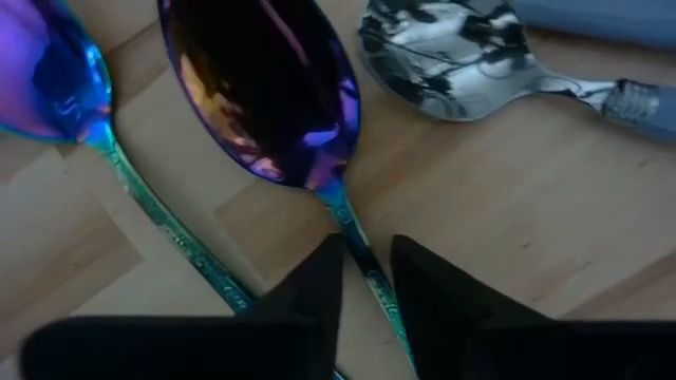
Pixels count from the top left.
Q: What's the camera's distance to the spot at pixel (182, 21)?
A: 3.4 inches
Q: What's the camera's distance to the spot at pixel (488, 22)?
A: 3.4 inches
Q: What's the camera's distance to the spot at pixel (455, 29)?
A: 3.5 inches
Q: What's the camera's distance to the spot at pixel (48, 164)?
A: 4.0 inches
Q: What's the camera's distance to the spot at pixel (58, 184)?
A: 4.0 inches
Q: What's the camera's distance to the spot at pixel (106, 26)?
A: 3.7 inches
